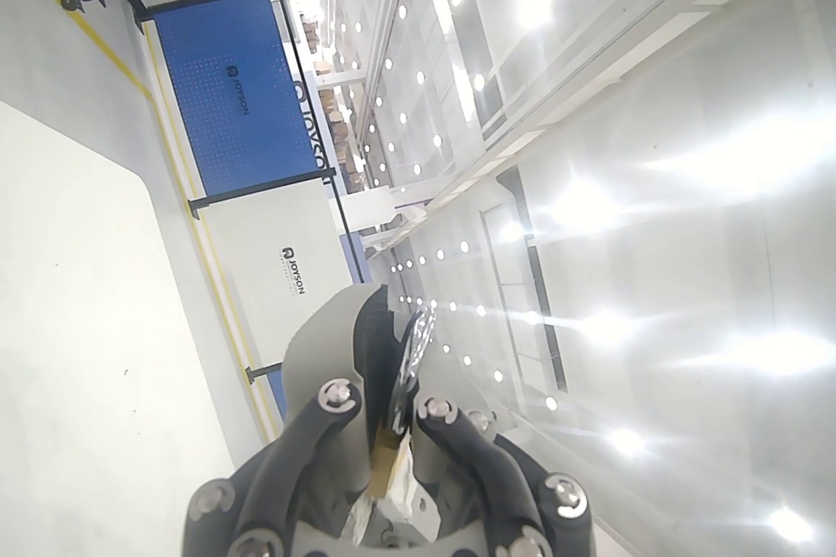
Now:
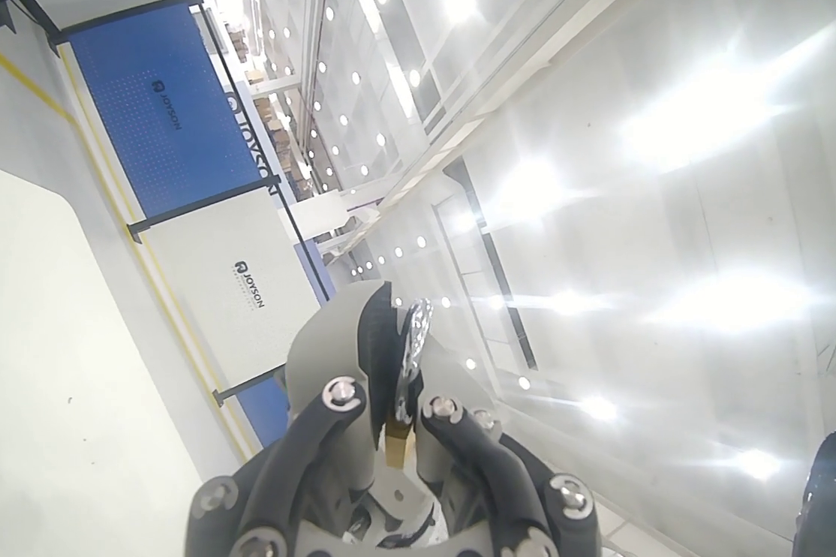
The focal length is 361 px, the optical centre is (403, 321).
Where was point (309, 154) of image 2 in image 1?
[365, 148]
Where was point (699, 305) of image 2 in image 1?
[750, 350]
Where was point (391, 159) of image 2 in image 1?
[445, 161]
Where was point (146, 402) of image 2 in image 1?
[191, 379]
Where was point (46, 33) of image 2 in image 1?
[133, 9]
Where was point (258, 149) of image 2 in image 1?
[317, 138]
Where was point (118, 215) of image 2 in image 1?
[181, 190]
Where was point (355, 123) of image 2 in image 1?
[414, 122]
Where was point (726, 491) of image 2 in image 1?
[750, 548]
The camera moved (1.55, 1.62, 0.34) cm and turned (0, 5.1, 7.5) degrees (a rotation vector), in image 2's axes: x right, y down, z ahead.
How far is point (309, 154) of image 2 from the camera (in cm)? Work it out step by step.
In image 1: (365, 148)
Lens distortion: small
Without the rotation = (365, 148) rotated by (0, -5.1, -7.5) degrees = (309, 154)
Shift in x = 309 - 309 = 0 px, too small to triangulate
Estimated depth ~ 755.5 cm
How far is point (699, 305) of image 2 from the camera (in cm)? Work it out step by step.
In image 1: (750, 350)
Lens distortion: too large to triangulate
Estimated depth ~ 328.6 cm
